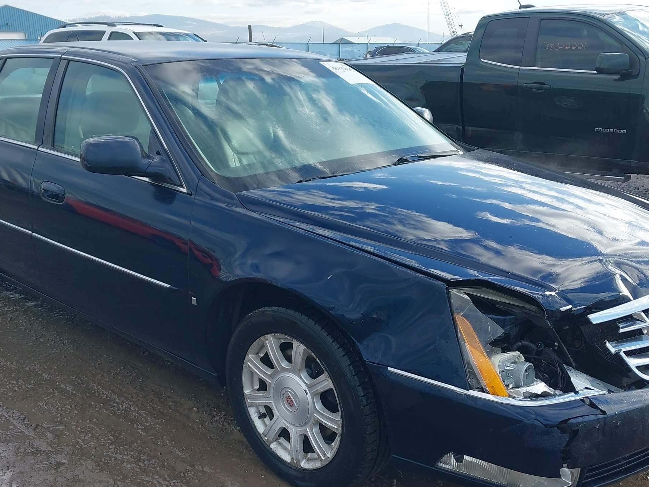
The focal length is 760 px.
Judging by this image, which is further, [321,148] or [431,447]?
[321,148]

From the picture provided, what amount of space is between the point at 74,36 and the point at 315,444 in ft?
41.0

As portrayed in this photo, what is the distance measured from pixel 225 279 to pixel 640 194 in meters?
6.28

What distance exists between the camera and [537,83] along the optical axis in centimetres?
737

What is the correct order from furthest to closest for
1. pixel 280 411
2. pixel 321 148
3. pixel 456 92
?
pixel 456 92, pixel 321 148, pixel 280 411

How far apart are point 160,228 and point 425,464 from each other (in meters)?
1.53

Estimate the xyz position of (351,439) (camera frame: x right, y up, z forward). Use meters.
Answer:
(0.10, -0.69, 2.67)

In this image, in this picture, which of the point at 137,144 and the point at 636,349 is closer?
the point at 636,349

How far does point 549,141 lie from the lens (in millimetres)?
7374

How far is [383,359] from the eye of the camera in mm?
2549

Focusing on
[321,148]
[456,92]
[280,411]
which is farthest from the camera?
[456,92]

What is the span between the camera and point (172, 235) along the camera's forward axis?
3250 millimetres

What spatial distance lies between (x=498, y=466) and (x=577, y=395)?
342 mm

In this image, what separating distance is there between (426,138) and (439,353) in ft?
6.36

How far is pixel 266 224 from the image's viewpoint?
296 cm

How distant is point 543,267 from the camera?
2551mm

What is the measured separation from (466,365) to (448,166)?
1500 millimetres

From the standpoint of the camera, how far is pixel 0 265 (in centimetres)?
457

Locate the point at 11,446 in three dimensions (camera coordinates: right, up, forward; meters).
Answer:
(-1.38, -0.89, 3.32)

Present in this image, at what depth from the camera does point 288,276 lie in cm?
280

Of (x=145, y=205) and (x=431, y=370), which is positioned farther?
(x=145, y=205)

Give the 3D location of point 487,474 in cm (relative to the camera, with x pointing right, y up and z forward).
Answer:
(53, -76, 246)

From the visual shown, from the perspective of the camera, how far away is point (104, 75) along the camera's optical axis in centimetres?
382
